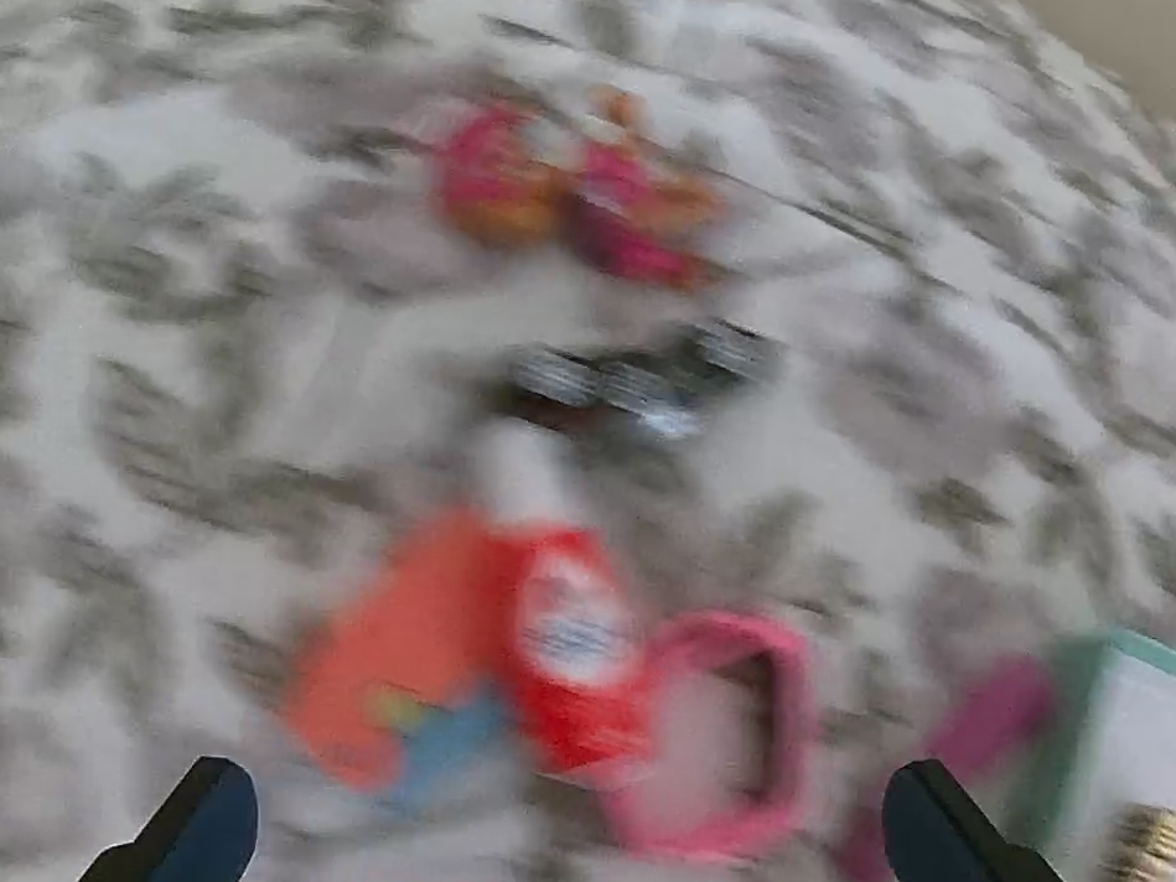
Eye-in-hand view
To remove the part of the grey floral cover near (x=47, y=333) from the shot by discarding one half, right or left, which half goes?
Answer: Left.
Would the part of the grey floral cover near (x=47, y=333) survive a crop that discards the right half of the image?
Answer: Yes.
